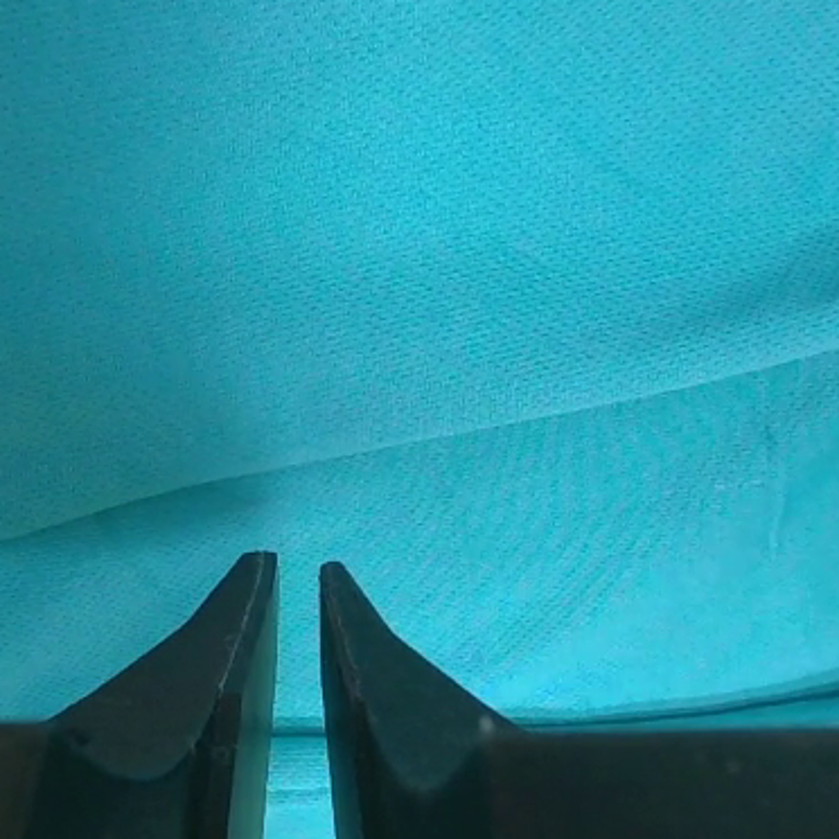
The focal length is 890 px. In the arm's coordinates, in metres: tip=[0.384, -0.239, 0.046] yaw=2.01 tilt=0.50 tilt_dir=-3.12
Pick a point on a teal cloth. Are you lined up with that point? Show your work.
Teal cloth: at (567, 280)
Going straight down, the gripper lands at: (265, 511)
Error right in the image ≈ 0.054 m
Error up in the image ≈ 0.043 m
Image right, in the arm's axes = (cos(yaw), sin(yaw)) = (cos(2.01), sin(2.01)) = (-0.425, 0.905)
Image up, in the arm's axes = (-sin(yaw), cos(yaw)) = (-0.905, -0.425)
Move = error right × image right + error up × image up = 0.054 × (-0.425, 0.905) + 0.043 × (-0.905, -0.425) = (-0.062, 0.031) m
New position = tip + move = (0.384, -0.239) + (-0.062, 0.031) = (0.322, -0.208) m
Length of the move = √((-0.062)² + 0.031²) = 0.069 m
Lined up (within 0.02 m)? 0.069 ≥ 0.02, so no
